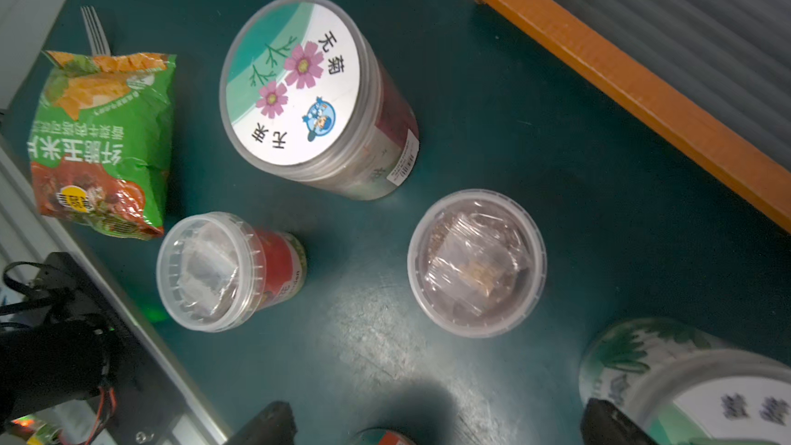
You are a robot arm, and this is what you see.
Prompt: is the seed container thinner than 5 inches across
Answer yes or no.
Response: Yes.

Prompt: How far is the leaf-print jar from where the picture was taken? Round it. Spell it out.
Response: Four inches.

